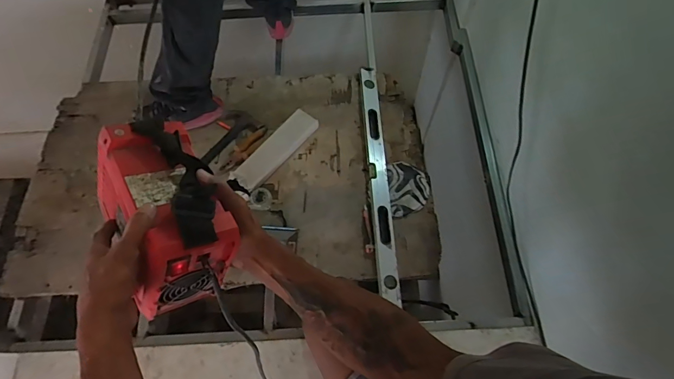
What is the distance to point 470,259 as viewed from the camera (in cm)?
140.7

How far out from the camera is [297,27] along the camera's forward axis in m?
1.800

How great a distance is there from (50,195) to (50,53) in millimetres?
1212

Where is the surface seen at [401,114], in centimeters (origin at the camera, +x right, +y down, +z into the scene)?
(20.7, -24.0, 122.7)

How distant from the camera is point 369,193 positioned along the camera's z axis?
110.8 cm

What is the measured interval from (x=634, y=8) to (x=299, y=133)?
84.7 cm

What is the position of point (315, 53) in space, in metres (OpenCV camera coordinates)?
(-0.103, -0.638, 1.791)

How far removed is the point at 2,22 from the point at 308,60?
147.1 centimetres

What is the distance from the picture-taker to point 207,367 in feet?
3.102

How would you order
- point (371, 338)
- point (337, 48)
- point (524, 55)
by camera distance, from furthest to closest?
point (337, 48), point (524, 55), point (371, 338)

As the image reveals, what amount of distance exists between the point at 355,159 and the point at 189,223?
2.584 ft

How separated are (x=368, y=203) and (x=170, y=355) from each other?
2.120ft

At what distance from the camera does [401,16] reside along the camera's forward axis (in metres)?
1.576

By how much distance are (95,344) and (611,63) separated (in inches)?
27.83

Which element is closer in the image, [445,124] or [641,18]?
[641,18]

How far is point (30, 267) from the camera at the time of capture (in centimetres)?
104.0

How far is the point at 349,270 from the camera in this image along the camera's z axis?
103.0 centimetres

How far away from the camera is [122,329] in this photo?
0.375m

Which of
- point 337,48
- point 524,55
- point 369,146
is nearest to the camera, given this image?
point 524,55

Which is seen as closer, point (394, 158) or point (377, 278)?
point (377, 278)

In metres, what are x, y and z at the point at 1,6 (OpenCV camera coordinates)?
(-1.550, -0.847, 1.765)

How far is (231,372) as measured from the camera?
94.0 cm

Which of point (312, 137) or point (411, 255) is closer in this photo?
point (411, 255)
